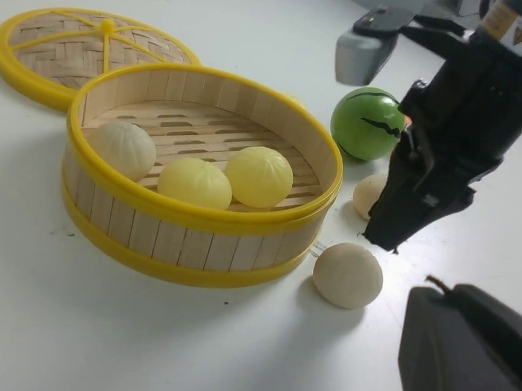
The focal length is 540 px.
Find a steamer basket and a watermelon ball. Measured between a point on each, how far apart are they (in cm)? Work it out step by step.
Steamer basket: at (208, 113), depth ≈ 53.0 cm
Watermelon ball: at (366, 119), depth ≈ 54.3 cm
Offset across the image ≈ 15.7 cm
Depth offset = 54.3 − 53.0 = 1.3 cm
Total distance = √(offset across the image² + depth offset²) = √(15.7² + 1.3²) = 15.8 cm
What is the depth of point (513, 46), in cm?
29.1
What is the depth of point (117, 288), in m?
0.367
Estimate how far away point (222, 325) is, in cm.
36.5
